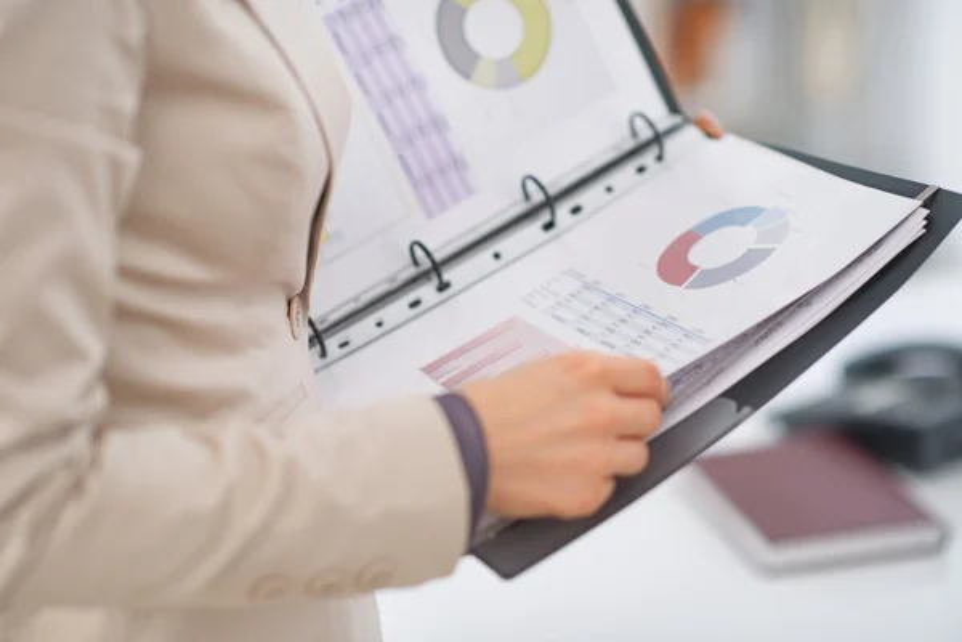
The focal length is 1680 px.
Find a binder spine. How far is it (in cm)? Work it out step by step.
Pixel: (493, 246)
Endpoints: (316, 355), (685, 124)
Apparent span = √((685 - 316)² + (355 - 124)²) = 435 px
Actual span ≈ 25.3 cm
Distance = focal length · actual span / apparent span = 1680 · 25.3 / 435 = 97.7 cm
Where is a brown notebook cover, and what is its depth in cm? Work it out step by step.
Pixel: (813, 504)
Endpoints: (701, 482), (945, 530)
Apparent span = √((945 - 701)² + (530 - 482)²) = 249 px
Actual span ≈ 21.3 cm
Distance = focal length · actual span / apparent span = 1680 · 21.3 / 249 = 143.7 cm
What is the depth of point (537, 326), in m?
0.91
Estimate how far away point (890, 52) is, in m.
1.78
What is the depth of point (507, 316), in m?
0.93
